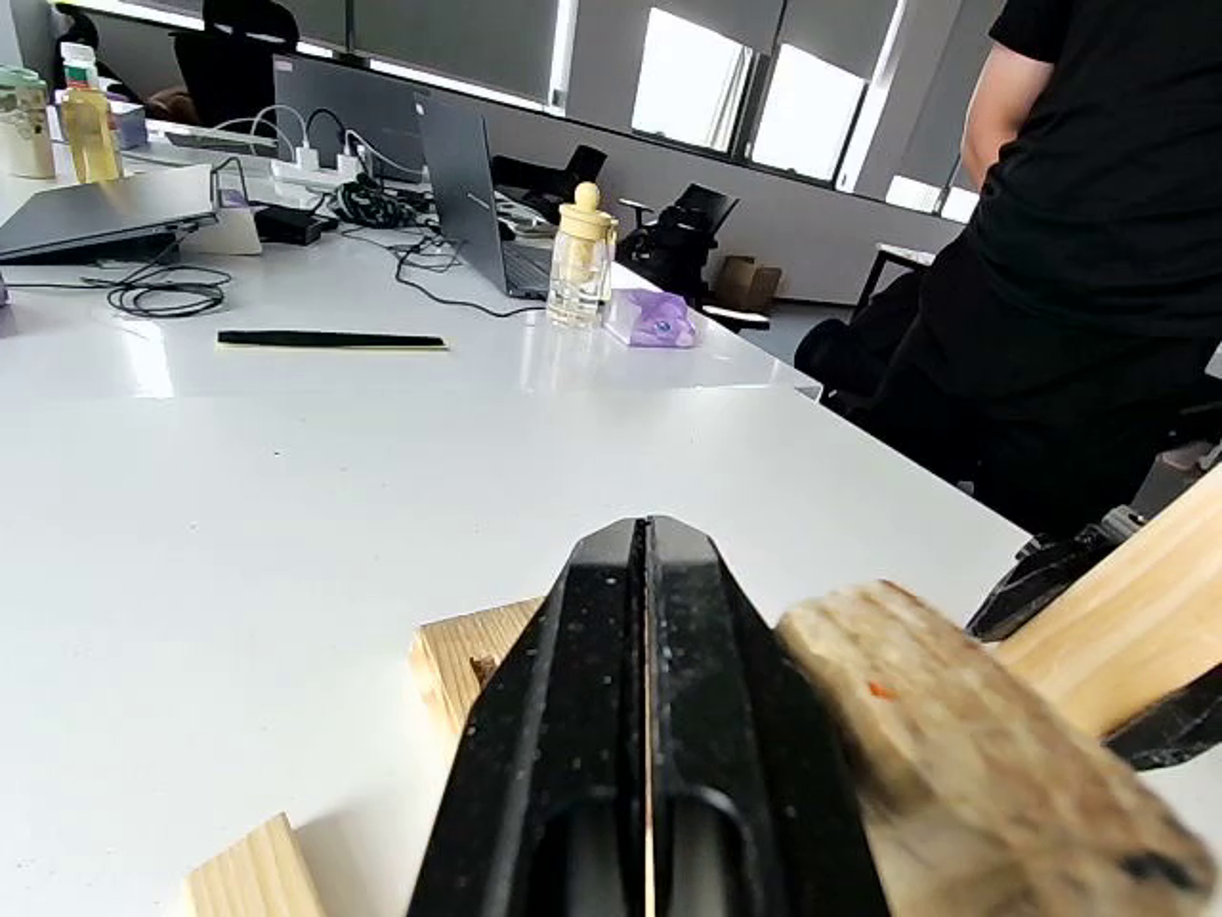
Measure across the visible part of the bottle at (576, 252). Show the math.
True size ≈ 8.8 cm
Opposite edges: (552, 250), (612, 256)
Apparent size = √((612 − 552)² + (256 − 250)²) = 60 px
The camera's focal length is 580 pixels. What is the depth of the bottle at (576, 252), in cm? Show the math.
Distance from the camera = focal length × true size ÷ apparent size = 580 × 8.8 ÷ 60 = 85.1 cm
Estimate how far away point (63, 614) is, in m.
0.285
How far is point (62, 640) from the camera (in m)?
0.273
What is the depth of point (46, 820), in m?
0.211
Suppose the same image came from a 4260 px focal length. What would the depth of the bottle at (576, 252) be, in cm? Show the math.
Distance from the camera = focal length × true size ÷ apparent size = 4260 × 8.8 ÷ 60 = 624.8 cm
